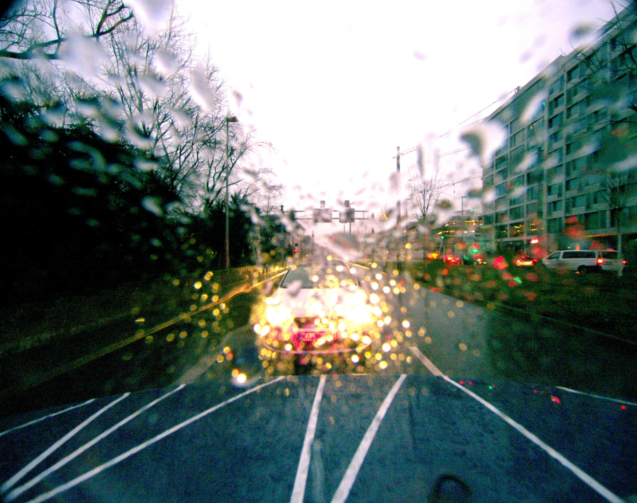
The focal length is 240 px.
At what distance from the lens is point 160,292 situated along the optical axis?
669 cm

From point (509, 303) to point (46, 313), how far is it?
10.3m

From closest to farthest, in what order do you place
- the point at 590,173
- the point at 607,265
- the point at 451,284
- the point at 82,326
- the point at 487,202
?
the point at 82,326 → the point at 451,284 → the point at 607,265 → the point at 590,173 → the point at 487,202

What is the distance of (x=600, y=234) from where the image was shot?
31400mm

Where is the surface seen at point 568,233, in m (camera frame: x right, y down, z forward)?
(38.74, -2.69, 35.51)

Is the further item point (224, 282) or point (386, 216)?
point (386, 216)

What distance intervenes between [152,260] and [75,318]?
158 inches

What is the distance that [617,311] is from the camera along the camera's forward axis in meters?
5.53

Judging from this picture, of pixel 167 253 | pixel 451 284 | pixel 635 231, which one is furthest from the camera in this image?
pixel 635 231

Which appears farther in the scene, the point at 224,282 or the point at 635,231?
the point at 635,231

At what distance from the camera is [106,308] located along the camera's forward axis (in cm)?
505

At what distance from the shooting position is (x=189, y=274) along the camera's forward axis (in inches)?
486

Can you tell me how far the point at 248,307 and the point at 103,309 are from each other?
3.60m

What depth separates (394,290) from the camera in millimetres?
10309

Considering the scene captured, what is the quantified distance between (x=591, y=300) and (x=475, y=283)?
4.59 meters

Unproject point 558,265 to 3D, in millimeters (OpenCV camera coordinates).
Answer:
(19558, 1115, 18632)

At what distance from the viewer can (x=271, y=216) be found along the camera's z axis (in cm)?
3008

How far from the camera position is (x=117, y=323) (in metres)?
5.30

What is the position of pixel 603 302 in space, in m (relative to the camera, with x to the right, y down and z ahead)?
(8.34, 1.48, 6.62)

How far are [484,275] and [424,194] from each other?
6.63m

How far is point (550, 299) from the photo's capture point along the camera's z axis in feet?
23.8

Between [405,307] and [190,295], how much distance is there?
710cm
